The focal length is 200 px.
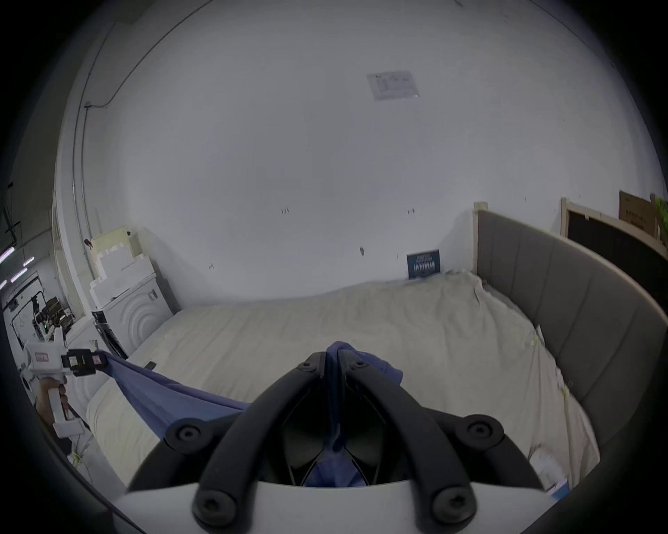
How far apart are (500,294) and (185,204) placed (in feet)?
5.783

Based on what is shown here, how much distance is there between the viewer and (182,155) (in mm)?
889

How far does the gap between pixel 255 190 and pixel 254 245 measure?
1.029 ft

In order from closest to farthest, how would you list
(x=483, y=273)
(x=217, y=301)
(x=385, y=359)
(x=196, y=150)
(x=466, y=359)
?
(x=466, y=359)
(x=385, y=359)
(x=483, y=273)
(x=196, y=150)
(x=217, y=301)

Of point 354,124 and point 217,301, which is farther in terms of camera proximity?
point 217,301

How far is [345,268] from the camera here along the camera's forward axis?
1.049 m

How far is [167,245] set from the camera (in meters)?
1.177

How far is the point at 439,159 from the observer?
771 mm

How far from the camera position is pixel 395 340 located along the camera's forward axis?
0.598 m

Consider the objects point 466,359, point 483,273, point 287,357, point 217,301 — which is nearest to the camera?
point 466,359

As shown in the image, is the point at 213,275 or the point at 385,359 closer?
the point at 385,359

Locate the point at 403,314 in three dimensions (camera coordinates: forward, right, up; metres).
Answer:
(0.709, 0.260, -0.178)

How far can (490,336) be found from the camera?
45.9 cm

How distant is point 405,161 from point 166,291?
1.985 meters

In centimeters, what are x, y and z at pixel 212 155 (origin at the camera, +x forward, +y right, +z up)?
(88.4, -70.4, 65.1)

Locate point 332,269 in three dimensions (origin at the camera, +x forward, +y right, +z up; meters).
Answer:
(1.060, -0.009, -0.013)

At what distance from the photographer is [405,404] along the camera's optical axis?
56 mm

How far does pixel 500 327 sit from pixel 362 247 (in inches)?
28.21

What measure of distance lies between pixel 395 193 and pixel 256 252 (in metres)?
0.816

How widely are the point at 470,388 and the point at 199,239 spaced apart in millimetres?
1522

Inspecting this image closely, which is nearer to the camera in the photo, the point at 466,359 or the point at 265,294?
the point at 466,359

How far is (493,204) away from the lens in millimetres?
795

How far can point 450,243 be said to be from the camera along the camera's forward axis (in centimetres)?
91.6
